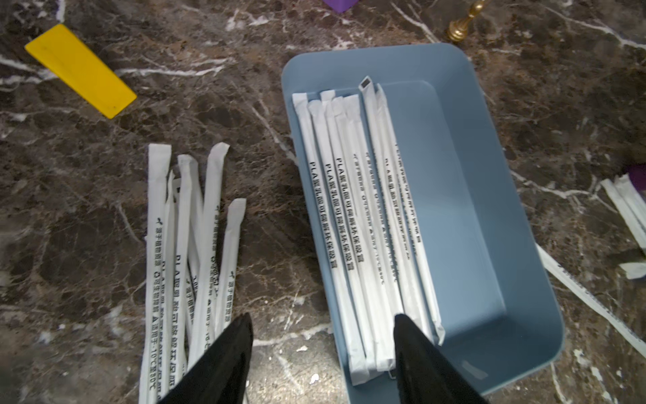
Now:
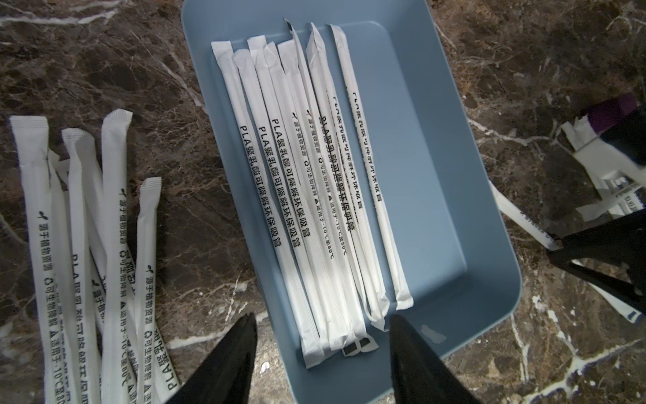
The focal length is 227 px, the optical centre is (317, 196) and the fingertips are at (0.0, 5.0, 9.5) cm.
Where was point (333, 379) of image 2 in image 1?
[379, 399]
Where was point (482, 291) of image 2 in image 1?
[522, 334]
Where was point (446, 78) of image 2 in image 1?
[490, 133]
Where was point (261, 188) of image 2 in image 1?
[323, 215]
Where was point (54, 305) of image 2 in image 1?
[158, 295]
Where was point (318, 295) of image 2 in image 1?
[367, 317]
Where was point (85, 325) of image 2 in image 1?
[179, 315]
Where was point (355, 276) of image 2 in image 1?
[401, 304]
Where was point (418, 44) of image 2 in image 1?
[465, 103]
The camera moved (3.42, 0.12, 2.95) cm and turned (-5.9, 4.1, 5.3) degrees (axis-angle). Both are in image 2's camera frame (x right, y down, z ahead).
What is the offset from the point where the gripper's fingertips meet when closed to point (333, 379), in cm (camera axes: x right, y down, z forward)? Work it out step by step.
In image 1: (379, 399)
Lens distortion: small
Without the rotation = (379, 399) rotated by (5.9, -4.1, -5.3) degrees = (373, 352)
Shift in x = 373 - 333 = 40 px
Pixels from centre = 373 - 317 = 56 px
Depth = (focal length * move right - pixels from centre * move ahead) / shift = (227 * 3.42 - 56 * 2.95) / 40 = (776.34 - 165.2) / 40 = 611.14 / 40 = 15.3 cm
Right of the camera: about 1.1 cm
Down from the camera: about 11.6 cm
From the fingertips = (right, down, depth) - fingertips = (1.1, 11.6, 15.3) - (0.0, 5.0, 9.5) = (1.1, 6.6, 5.8) cm
Between the fingers? no
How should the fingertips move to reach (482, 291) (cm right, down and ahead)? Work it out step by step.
In image 1: (522, 334)
Lens distortion: small
Without the rotation = (522, 334) rotated by (5.9, -4.1, -5.3) degrees = (495, 281)
Shift in x = 495 - 482 = 13 px
Pixels from centre = 495 - 317 = 178 px
Depth = (focal length * move right - pixels from centre * move ahead) / shift = (227 * 3.42 - 178 * 2.95) / 13 = (776.34 - 525.1) / 13 = 251.24 / 13 = 19.3 cm
Right of the camera: about 14.1 cm
Down from the camera: about 7.6 cm
From the fingertips = (right, down, depth) - fingertips = (14.1, 7.6, 19.3) - (0.0, 5.0, 9.5) = (14.1, 2.6, 9.8) cm
Between the fingers? no
